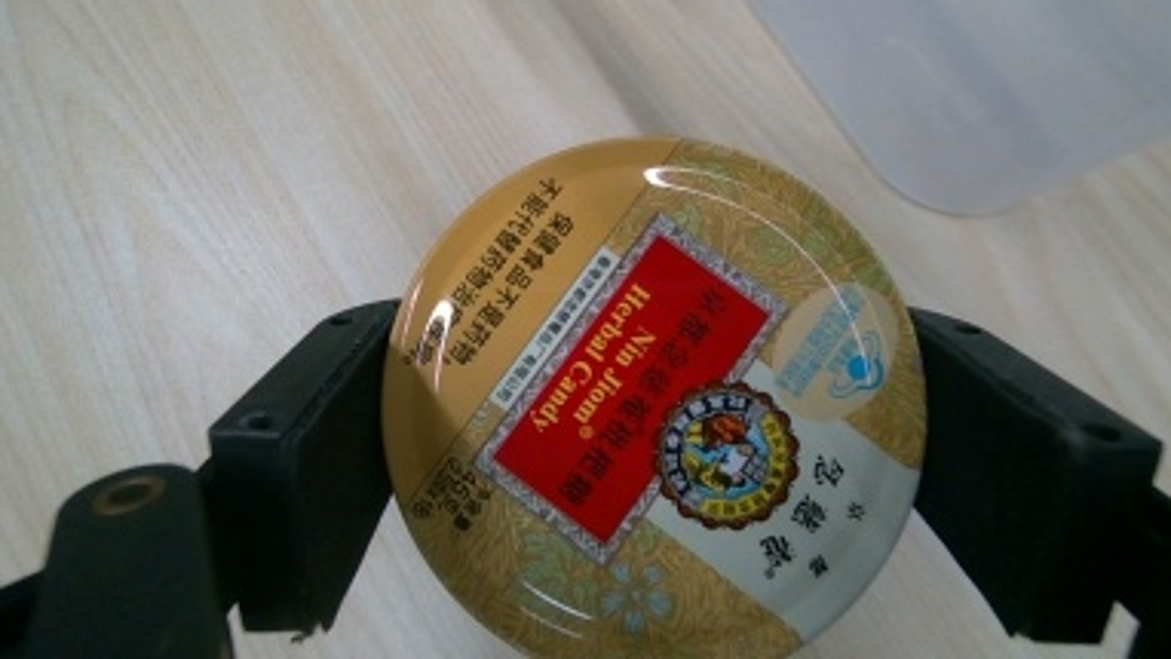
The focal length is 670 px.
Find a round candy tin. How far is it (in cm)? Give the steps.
Location: (654, 390)
Edges: (384, 396), (924, 396)
Apparent span = 924 - 384 = 540 px
True span ≈ 6.0 cm
Distance from the camera = focal length * true span / apparent span = 670 * 6.0 / 540 = 7.4 cm
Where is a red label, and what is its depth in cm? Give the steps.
Location: (663, 344)
Edges: (549, 500), (717, 273)
Apparent span = sqrt((717 - 549)^2 + (500 - 273)^2) = 282 px
True span ≈ 3.1 cm
Distance from the camera = focal length * true span / apparent span = 670 * 3.1 / 282 = 7.4 cm
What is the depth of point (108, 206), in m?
0.173
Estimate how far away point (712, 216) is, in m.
0.076
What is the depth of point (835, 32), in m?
0.181
